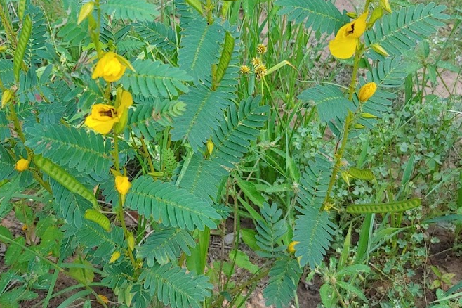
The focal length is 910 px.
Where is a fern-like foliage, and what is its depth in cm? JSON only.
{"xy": [313, 214], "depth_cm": 49.9}
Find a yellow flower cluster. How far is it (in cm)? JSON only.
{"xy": [122, 97], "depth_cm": 41.2}
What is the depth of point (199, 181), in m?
0.469
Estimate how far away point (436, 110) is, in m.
0.604
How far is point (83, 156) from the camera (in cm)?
44.9
